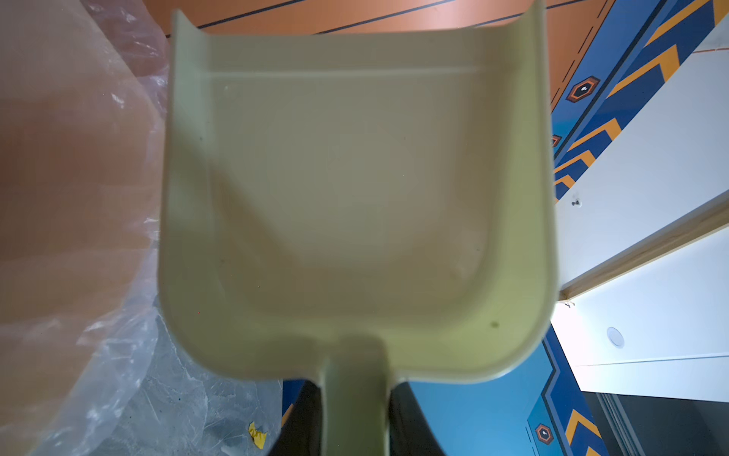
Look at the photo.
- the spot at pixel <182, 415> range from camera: 18.0 inches
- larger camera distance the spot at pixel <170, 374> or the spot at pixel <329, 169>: the spot at pixel <170, 374>
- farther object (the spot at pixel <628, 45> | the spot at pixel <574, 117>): the spot at pixel <574, 117>
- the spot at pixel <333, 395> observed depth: 2.9 inches
